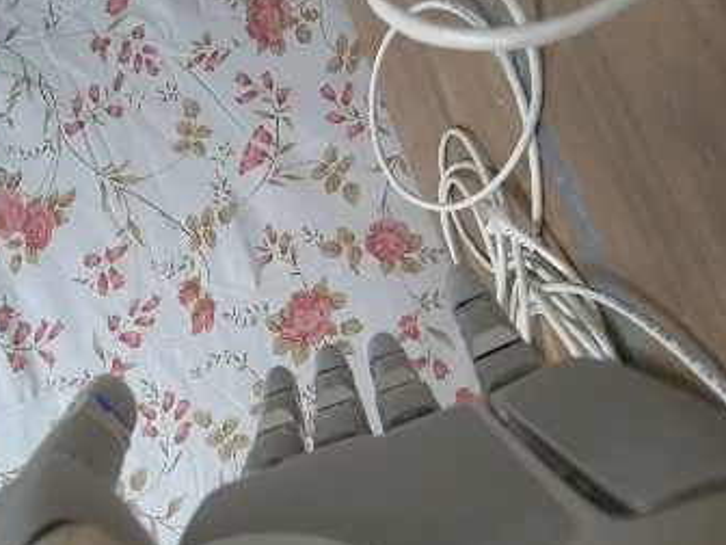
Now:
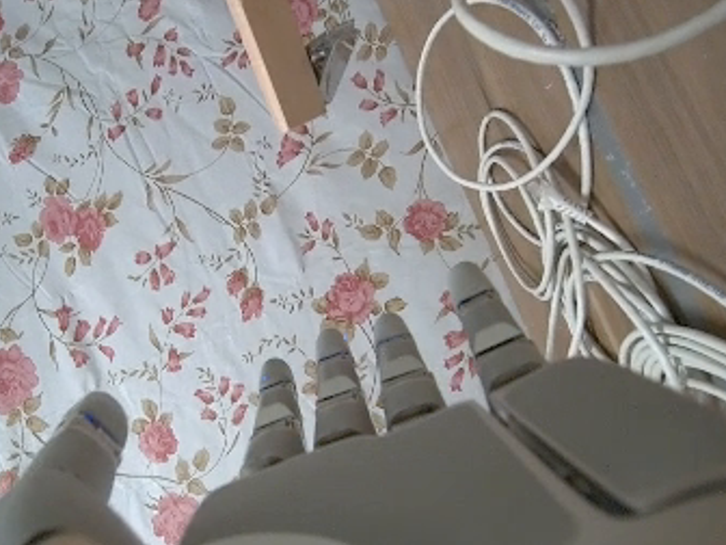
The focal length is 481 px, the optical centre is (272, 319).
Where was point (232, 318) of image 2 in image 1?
[181, 330]
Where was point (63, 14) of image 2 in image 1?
[29, 2]
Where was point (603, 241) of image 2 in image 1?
[552, 271]
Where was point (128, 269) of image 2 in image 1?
[76, 271]
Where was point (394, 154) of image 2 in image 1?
[359, 170]
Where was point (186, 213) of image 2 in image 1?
[141, 216]
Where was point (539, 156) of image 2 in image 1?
[490, 176]
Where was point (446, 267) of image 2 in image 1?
[406, 289]
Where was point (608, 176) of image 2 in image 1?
[558, 201]
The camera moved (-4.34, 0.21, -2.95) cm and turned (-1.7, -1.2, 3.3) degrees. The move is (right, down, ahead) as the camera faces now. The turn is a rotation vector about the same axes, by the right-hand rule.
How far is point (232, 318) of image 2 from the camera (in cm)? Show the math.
Same point in image 1: (181, 330)
Lens distortion: small
Without the rotation = (181, 330) rotated by (1.7, 1.2, -3.3) degrees = (192, 321)
Disparity in x = 192 - 232 = -40 px
Pixels from centre = 192 - 272 = -80 px
Depth = (focal length × move right - pixels from centre × move ahead) / disparity = (481 × (-4.34) - (-80) × (-2.95)) / (-40) = (-2087.54 - 236) / (-40) = -2323.54 / (-40) = 58.1 cm
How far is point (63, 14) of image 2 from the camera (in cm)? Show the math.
Same point in image 1: (29, 2)
Lens distortion: small, but non-square pixels can throw off triangulation
Depth by eye ≈ 66.4 cm
